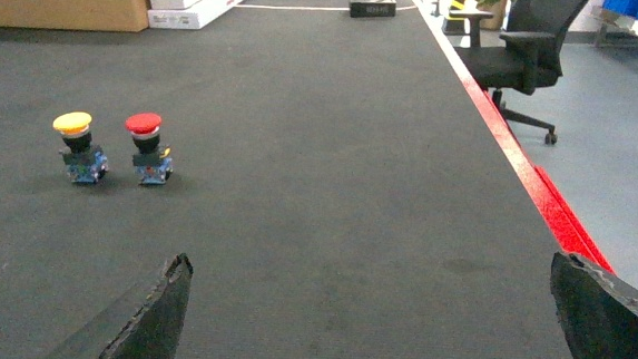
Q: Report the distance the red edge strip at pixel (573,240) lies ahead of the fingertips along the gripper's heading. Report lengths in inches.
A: about 11 in
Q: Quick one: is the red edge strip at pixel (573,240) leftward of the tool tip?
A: no
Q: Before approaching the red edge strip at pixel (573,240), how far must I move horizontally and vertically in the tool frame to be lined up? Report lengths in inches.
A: 9 in to the right, 9 in down
